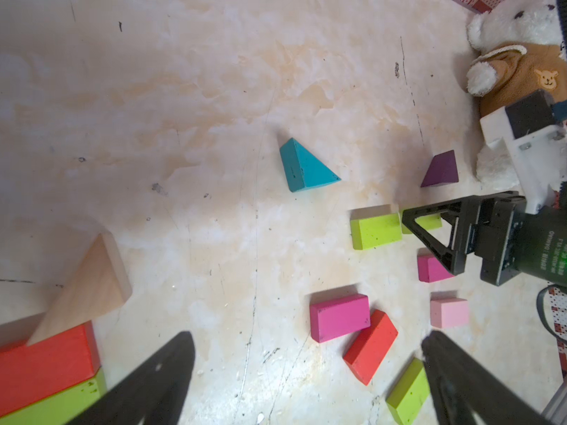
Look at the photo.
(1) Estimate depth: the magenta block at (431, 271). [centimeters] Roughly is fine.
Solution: Around 27 cm
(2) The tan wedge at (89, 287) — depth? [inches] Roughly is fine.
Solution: Around 6 in
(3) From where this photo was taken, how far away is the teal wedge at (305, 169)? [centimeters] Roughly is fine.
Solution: Around 20 cm
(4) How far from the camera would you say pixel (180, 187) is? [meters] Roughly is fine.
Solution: Around 0.19 m
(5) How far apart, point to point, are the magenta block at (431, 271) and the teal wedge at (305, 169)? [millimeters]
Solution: Around 205 mm
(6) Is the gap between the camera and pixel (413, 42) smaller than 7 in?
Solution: No
